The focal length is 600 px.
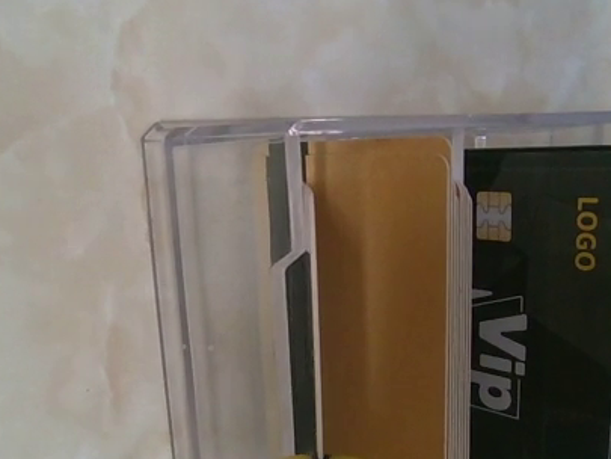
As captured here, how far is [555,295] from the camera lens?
12.6 centimetres

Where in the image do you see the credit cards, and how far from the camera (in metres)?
(552, 351), 0.127 metres

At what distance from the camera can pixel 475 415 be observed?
142mm

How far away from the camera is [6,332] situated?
0.433ft

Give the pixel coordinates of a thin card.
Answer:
(293,335)

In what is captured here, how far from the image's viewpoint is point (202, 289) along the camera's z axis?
5.85 inches

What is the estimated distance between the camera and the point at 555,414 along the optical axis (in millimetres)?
129

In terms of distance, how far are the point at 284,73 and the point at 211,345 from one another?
0.072 meters

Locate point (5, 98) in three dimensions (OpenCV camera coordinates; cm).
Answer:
(-6.3, -2.7, 12.8)

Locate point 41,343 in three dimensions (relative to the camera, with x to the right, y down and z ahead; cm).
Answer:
(-6.0, 2.6, 13.5)

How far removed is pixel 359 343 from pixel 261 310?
1.54 inches

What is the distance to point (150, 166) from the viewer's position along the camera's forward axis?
0.141 metres

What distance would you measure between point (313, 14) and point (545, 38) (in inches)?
3.24

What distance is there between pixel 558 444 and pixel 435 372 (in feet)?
0.129

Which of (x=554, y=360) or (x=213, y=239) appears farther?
(x=213, y=239)

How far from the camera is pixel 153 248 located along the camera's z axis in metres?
0.143

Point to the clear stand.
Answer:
[183,320]

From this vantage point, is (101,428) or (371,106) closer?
(101,428)

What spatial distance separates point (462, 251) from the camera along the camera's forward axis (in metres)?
0.113

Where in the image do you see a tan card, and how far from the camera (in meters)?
[379, 320], 0.121 meters
